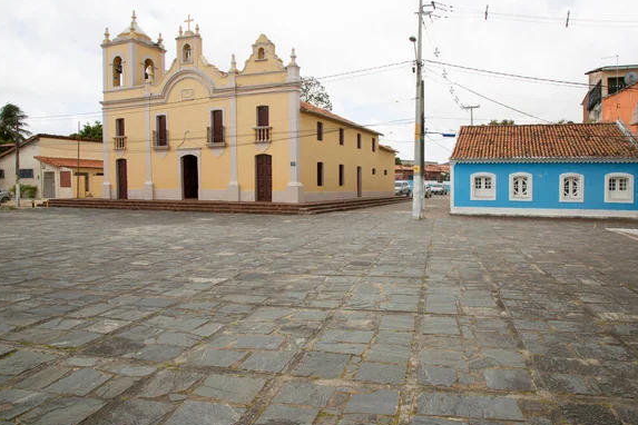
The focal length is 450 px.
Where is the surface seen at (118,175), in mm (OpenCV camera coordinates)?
(-12001, -2237, 26981)

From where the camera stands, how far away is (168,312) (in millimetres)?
4843

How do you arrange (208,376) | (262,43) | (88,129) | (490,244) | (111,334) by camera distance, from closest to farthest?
1. (208,376)
2. (111,334)
3. (490,244)
4. (262,43)
5. (88,129)

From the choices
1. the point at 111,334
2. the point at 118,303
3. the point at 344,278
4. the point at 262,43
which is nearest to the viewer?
the point at 111,334

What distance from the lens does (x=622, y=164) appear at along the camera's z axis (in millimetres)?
18004

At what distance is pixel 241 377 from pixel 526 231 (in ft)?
38.9

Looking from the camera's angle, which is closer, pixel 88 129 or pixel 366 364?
pixel 366 364

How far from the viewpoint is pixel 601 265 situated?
24.8 ft

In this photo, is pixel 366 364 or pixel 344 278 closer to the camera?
pixel 366 364

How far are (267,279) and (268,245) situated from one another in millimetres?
3572

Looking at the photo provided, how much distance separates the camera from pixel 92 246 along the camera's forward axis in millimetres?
9779

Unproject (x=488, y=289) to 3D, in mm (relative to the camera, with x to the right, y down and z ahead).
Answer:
(2182, 997, 5791)

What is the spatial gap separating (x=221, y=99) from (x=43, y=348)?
20888 mm

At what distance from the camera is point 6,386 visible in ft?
10.2

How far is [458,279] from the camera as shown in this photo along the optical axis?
639cm

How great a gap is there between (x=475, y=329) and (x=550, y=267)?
3.84m

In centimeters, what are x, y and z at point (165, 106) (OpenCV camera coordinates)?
(-845, -585, 2474)

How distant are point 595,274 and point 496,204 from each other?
44.3 feet

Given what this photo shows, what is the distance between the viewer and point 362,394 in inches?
118

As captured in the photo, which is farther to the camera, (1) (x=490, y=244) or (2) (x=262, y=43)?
(2) (x=262, y=43)

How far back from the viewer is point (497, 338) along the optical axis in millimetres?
4014

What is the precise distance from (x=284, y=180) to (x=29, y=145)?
22782 mm

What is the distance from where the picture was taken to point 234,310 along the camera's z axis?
489cm
